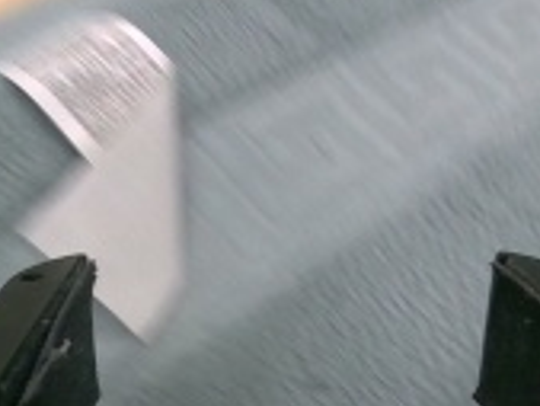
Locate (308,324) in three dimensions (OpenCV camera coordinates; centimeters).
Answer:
(0.8, 2.6, 14.9)

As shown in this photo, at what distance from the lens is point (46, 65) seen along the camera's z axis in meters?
0.17

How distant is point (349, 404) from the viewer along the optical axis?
140 mm

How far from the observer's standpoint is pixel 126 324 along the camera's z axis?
13.8 centimetres

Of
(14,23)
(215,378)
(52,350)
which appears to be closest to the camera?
(52,350)

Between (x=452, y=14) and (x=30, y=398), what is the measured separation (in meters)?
0.20

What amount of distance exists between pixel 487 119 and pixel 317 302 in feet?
0.28

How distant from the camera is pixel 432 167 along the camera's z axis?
0.19m

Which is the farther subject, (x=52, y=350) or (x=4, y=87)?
(x=4, y=87)

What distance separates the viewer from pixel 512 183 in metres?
0.19

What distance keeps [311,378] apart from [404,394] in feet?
0.07

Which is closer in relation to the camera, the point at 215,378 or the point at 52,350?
the point at 52,350

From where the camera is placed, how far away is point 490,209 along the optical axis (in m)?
0.18

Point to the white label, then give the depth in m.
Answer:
[110,164], 0.160 m

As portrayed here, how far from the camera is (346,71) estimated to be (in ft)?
0.66

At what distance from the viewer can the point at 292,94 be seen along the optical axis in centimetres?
18.9

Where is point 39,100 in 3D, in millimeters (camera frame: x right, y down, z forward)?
(-55, -24, 165)

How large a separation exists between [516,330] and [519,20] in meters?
0.17
